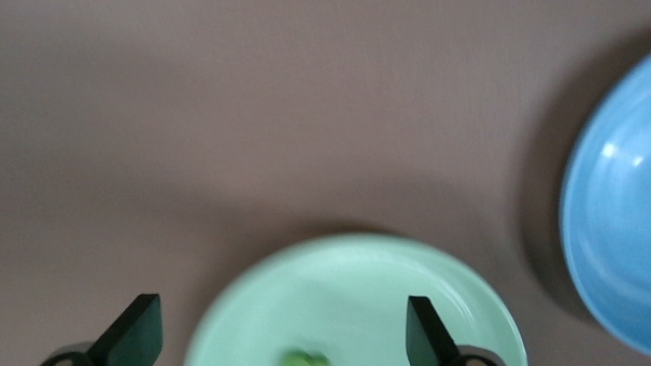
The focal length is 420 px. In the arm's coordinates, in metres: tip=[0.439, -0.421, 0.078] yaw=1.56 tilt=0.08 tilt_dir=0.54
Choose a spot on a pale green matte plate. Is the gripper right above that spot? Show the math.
Pale green matte plate: pixel (329, 296)
Spot straight below the gripper: (286, 261)
Gap right in the picture ≈ 0.025 m
Gap up in the picture ≈ -0.033 m
Picture right, in the arm's axes = (cos(yaw), sin(yaw)) = (cos(1.56), sin(1.56)) = (0.011, 1.000)
Picture up, in the arm's axes = (-sin(yaw), cos(yaw)) = (-1.000, 0.011)
Move = gap right × picture right + gap up × picture up = 0.025 × (0.011, 1.000) + (-0.033) × (-1.000, 0.011) = (0.033, 0.025) m
New position = tip + move = (0.439, -0.421) + (0.033, 0.025) = (0.472, -0.396) m
Distance to move = √(0.033² + 0.025²) = 0.041 m
Lined up (within 0.02 m)? 0.041 ≥ 0.02, so no
